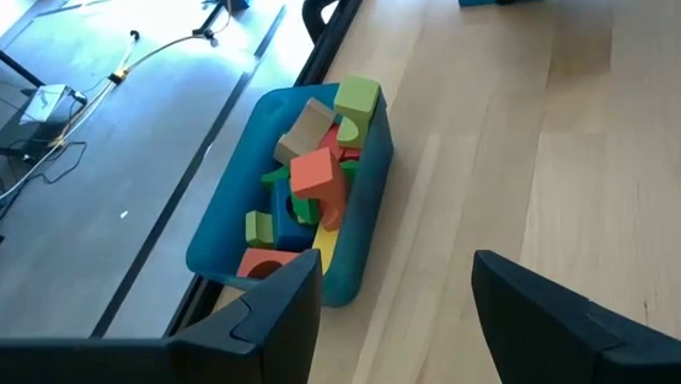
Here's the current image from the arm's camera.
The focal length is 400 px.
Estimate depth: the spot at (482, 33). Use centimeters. Roughly 41.7 cm from the viewpoint.
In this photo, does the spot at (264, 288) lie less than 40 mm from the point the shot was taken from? No
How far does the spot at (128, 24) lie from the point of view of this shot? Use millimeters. 3313 mm from the camera.
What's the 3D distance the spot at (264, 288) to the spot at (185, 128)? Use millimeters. I'd say 2308 mm.
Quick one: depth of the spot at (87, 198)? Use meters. Depth: 2.184 m.
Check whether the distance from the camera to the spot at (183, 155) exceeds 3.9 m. No
